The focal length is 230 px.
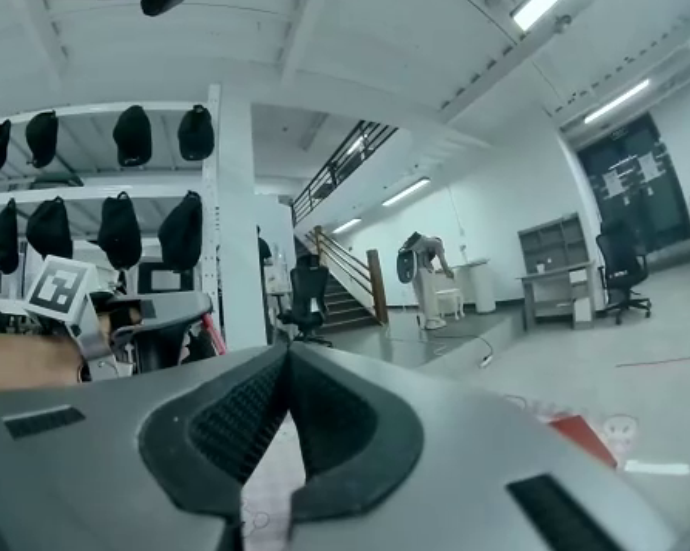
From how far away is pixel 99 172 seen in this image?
873 millimetres

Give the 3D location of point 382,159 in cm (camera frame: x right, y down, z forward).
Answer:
(70.3, -195.3, 373.1)

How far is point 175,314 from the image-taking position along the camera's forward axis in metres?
0.201

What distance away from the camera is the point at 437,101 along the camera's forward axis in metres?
2.346

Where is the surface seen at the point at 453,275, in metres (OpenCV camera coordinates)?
(1.533, 0.032, 3.317)

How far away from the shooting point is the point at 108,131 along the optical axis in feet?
2.124

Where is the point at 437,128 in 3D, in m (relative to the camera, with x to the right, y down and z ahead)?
(1.258, -1.775, 2.573)

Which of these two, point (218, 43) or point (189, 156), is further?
point (218, 43)

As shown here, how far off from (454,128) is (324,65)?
193.1cm

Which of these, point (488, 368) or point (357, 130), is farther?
point (357, 130)

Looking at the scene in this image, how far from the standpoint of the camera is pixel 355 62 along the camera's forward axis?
1633 mm

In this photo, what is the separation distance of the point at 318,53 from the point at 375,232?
444.8 centimetres

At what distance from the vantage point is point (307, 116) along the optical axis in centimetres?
344.2

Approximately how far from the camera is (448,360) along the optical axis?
6.955ft

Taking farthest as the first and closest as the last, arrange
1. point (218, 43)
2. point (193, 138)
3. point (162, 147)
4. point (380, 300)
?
point (380, 300), point (218, 43), point (162, 147), point (193, 138)

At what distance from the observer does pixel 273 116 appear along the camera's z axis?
10.643 feet

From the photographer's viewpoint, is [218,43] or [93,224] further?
[218,43]

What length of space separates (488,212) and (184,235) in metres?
4.082

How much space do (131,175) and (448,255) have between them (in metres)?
4.551

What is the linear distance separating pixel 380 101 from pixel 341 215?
3697 millimetres

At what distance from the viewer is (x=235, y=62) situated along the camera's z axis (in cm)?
129.1

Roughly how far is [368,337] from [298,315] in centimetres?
110.0

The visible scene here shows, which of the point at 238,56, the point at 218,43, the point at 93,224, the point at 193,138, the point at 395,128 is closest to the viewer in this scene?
the point at 193,138
